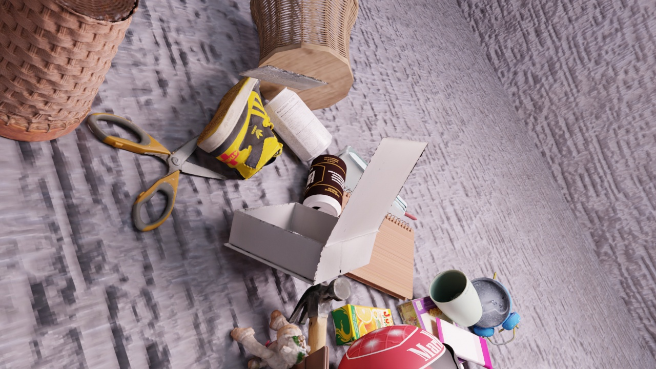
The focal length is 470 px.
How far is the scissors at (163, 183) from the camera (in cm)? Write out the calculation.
Edge pixels: (91, 113), (167, 218)
Actual size across the line of sight ≈ 18.7 cm
Apparent size = √((167 - 91)² + (218 - 113)²) = 130 px
Depth = focal length · actual size / apparent size = 470 · 18.7 / 130 = 67.6 cm
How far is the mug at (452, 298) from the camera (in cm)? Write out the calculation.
Edge pixels: (437, 274), (478, 321)
Actual size across the line of sight ≈ 12.9 cm
Apparent size = √((478 - 437)² + (321 - 274)²) = 62 px
Depth = focal length · actual size / apparent size = 470 · 12.9 / 62 = 97.8 cm
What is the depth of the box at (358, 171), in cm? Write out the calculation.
Edge pixels: (336, 152), (400, 218)
Actual size across the line of sight ≈ 19.6 cm
Apparent size = √((400 - 336)² + (218 - 152)²) = 92 px
Depth = focal length · actual size / apparent size = 470 · 19.6 / 92 = 100.1 cm
